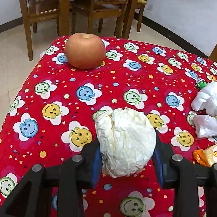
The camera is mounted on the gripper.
estimated depth of the crumpled white paper ball at pixel (125, 139) - 0.096 m
the apple at pixel (84, 50)/the spot at pixel (160, 12) closer to camera - the apple at pixel (84, 50)
the crumpled white paper ball at pixel (125, 139) to the red smiley tablecloth at pixel (76, 109) straight line - 0.117 m
camera-nearest of the red smiley tablecloth at pixel (76, 109) and the spot at pixel (86, 3) - the red smiley tablecloth at pixel (76, 109)
